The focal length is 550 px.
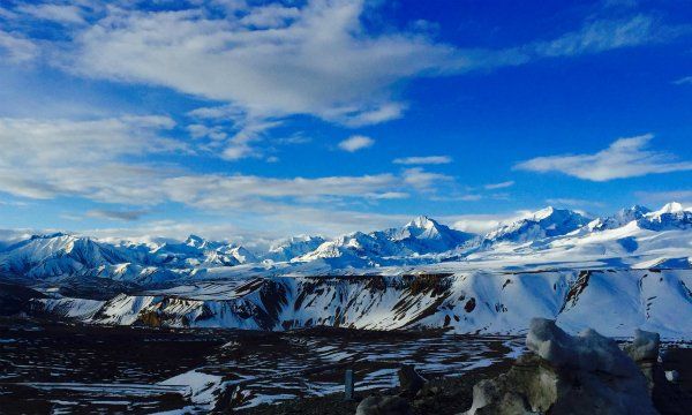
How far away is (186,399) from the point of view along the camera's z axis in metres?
74.6

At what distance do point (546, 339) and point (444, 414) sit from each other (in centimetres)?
1130

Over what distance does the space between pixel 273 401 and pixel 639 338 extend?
42435 millimetres

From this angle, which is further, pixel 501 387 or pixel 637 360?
pixel 637 360

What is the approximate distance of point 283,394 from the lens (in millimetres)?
60688

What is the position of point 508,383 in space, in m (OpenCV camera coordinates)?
(5.17, 5.61, 17.45)

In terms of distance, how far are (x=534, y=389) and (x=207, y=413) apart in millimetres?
50280

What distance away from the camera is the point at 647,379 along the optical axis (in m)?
18.9

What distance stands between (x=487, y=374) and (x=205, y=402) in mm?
36142

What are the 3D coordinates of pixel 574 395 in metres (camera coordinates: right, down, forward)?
(6.65, 5.48, 15.89)

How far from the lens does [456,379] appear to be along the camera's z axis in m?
45.0

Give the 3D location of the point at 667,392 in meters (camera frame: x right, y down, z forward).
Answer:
(11.41, 6.58, 19.42)

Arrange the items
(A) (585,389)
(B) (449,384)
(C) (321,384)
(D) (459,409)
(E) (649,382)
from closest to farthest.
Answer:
(A) (585,389) → (E) (649,382) → (D) (459,409) → (B) (449,384) → (C) (321,384)

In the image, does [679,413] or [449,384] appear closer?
[679,413]

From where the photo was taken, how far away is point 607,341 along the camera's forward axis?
16719 mm

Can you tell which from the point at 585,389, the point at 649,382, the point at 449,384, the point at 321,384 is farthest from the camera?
the point at 321,384

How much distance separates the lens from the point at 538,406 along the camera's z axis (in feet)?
54.0

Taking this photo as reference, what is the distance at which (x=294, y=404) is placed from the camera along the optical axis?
40531mm

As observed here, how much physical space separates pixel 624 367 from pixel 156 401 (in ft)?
229

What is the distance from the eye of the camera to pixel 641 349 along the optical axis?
68.2ft

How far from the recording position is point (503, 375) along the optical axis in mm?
17906

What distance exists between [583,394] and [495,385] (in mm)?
2777
